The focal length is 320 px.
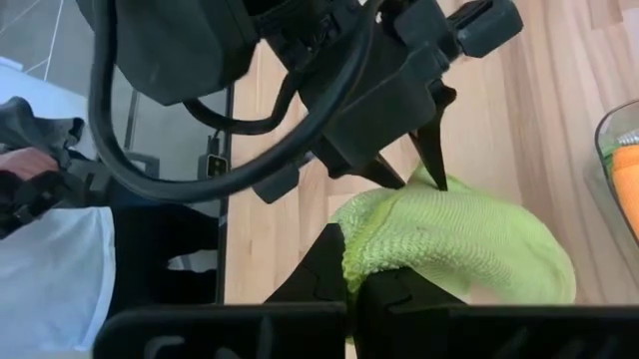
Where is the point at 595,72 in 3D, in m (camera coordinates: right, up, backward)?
(0.311, 0.124, -0.356)

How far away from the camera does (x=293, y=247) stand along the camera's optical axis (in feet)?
1.644

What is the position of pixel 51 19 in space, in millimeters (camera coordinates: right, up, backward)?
(-2681, 1655, -3225)

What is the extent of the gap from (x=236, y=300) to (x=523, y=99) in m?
0.506

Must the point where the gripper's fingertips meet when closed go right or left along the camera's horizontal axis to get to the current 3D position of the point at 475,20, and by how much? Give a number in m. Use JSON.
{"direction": "right", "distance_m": 0.076}

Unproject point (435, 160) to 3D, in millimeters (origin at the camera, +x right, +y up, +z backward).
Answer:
(81, 16, -219)

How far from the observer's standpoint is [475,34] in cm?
17.3

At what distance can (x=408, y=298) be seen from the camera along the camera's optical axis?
0.061 meters

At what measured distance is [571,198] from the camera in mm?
344

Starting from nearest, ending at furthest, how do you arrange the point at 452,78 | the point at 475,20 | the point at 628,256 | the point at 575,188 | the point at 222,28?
the point at 222,28 → the point at 475,20 → the point at 628,256 → the point at 575,188 → the point at 452,78

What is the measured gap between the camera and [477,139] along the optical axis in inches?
15.83

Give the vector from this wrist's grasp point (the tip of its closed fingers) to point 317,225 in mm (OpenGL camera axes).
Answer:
(-11, -46, -379)

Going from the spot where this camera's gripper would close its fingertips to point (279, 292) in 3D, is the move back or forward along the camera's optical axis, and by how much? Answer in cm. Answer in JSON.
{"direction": "back", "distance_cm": 4.7}

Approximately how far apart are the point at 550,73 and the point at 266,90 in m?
0.434

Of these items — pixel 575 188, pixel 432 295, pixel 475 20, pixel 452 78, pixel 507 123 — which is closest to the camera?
pixel 432 295

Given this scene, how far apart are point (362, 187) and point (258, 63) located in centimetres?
34.0

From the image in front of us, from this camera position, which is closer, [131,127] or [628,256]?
[628,256]

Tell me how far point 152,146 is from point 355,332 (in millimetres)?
2327

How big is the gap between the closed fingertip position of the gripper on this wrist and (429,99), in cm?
8.0

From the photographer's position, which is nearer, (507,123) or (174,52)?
(174,52)

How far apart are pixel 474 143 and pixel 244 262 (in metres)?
0.394

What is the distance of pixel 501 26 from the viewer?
172mm

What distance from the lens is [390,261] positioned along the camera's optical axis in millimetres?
77

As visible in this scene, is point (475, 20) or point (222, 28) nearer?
point (222, 28)

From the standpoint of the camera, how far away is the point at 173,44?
4.65 inches

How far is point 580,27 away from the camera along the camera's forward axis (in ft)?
1.221

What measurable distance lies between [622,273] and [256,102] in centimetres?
56.1
